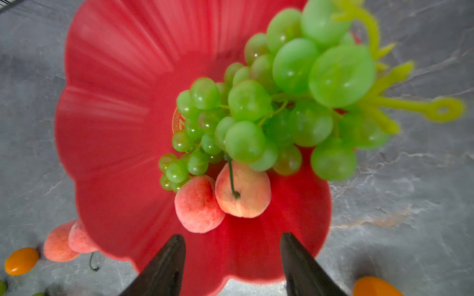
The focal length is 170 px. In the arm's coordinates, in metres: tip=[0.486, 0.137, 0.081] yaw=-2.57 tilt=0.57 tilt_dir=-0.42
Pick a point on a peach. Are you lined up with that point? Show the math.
Peach: pixel (249, 206)
Spot straight below the gripper: (242, 222)
Offset right in the picture ≈ 0.006 m
Offset up in the picture ≈ 0.014 m
Picture right, in the arm's axes = (cos(yaw), sin(yaw)) = (cos(-2.57), sin(-2.57)) = (-0.841, -0.541)
Picture up, in the arm's axes = (-sin(yaw), cos(yaw)) = (0.541, -0.841)
Move = offset right × picture right + offset up × picture up = 0.006 × (-0.841, -0.541) + 0.014 × (0.541, -0.841) = (0.003, -0.015) m
New position = tip + move = (0.486, 0.137) + (0.003, -0.015) = (0.489, 0.122) m
Length of the move = √(0.003² + (-0.015)²) = 0.015 m
Lined up (within 0.02 m)? 0.015 < 0.02, so yes
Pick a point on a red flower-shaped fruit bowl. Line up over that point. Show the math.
Red flower-shaped fruit bowl: pixel (140, 47)
Spot straight below the gripper: (242, 222)
Offset right in the picture ≈ -0.109 m
Offset up in the picture ≈ 0.145 m
Picture right, in the arm's axes = (cos(yaw), sin(yaw)) = (cos(-2.57), sin(-2.57)) = (-0.841, -0.541)
Picture up, in the arm's axes = (-sin(yaw), cos(yaw)) = (0.541, -0.841)
Move = offset right × picture right + offset up × picture up = -0.109 × (-0.841, -0.541) + 0.145 × (0.541, -0.841) = (0.170, -0.063) m
New position = tip + move = (0.486, 0.137) + (0.170, -0.063) = (0.656, 0.074) m
Length of the move = √(0.170² + (-0.063)²) = 0.181 m
Already lined up (within 0.02 m)? 0.181 ≥ 0.02, so no
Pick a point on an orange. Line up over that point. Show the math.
Orange: pixel (369, 286)
Spot straight below the gripper: (242, 222)
Offset right in the picture ≈ 0.086 m
Offset up in the picture ≈ -0.041 m
Picture right, in the arm's axes = (cos(yaw), sin(yaw)) = (cos(-2.57), sin(-2.57)) = (-0.841, -0.541)
Picture up, in the arm's axes = (-sin(yaw), cos(yaw)) = (0.541, -0.841)
Move = offset right × picture right + offset up × picture up = 0.086 × (-0.841, -0.541) + (-0.041) × (0.541, -0.841) = (-0.095, -0.012) m
New position = tip + move = (0.486, 0.137) + (-0.095, -0.012) = (0.391, 0.125) m
Length of the move = √((-0.095)² + (-0.012)²) = 0.096 m
Already lined up (within 0.02 m)? 0.096 ≥ 0.02, so no
